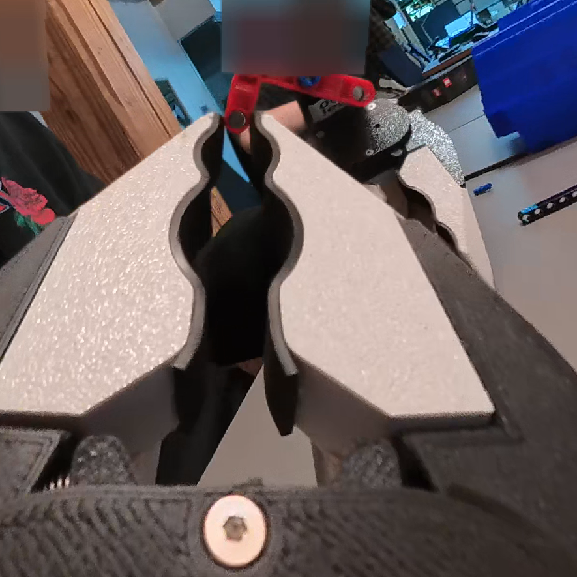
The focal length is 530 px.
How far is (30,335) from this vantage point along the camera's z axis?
0.239 feet

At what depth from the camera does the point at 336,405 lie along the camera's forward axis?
0.242ft

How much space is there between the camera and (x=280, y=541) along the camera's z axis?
5.6 centimetres

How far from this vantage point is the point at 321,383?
0.073m

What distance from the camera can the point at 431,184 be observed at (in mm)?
316

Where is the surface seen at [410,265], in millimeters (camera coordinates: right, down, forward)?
(19, -5, 88)

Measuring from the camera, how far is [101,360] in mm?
71

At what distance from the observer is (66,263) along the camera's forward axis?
0.083 m

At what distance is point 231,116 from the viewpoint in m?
0.137

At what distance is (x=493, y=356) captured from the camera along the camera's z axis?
0.078 meters
